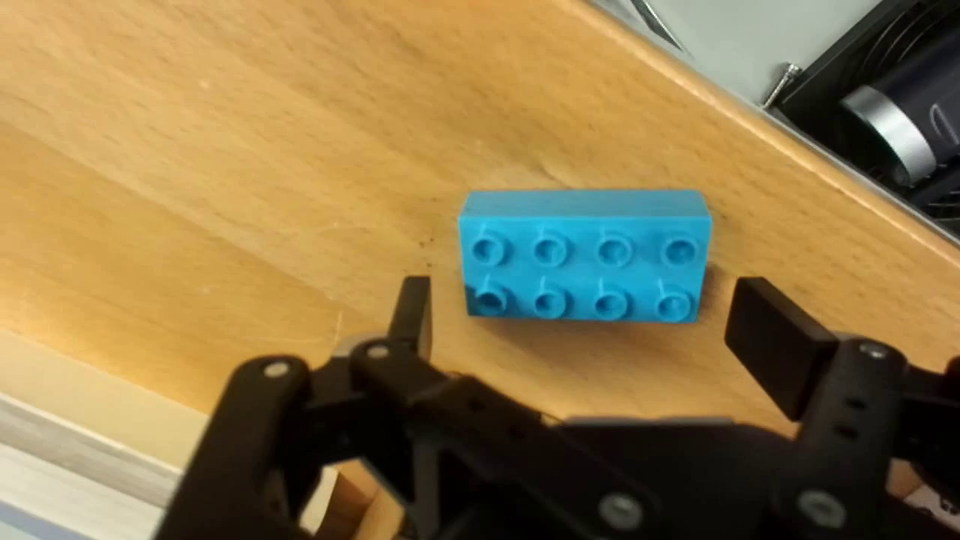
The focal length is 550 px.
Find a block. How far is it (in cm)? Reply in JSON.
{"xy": [585, 256], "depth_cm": 15.6}
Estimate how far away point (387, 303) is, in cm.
21.5
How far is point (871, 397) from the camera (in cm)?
9.3
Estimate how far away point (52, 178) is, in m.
0.210
